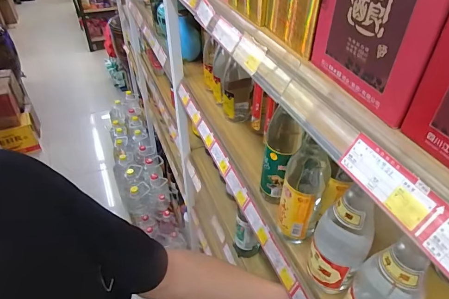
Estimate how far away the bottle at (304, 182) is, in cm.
50.3
